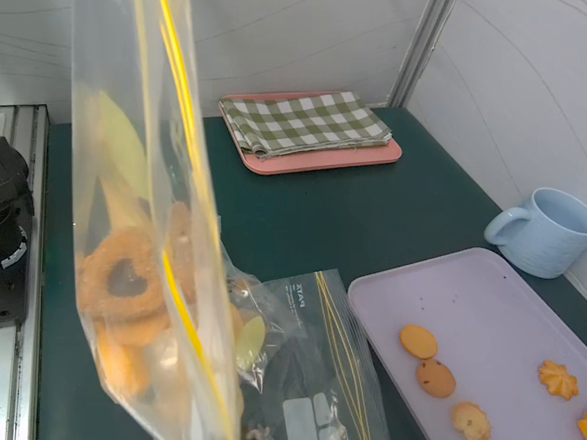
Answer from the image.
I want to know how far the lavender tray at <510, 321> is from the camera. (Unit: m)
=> About 0.582 meters
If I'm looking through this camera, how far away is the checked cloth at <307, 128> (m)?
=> About 0.783 meters
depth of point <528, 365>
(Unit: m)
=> About 0.539 meters
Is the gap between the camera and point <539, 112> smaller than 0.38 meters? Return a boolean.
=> False
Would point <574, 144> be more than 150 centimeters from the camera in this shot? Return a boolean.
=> False
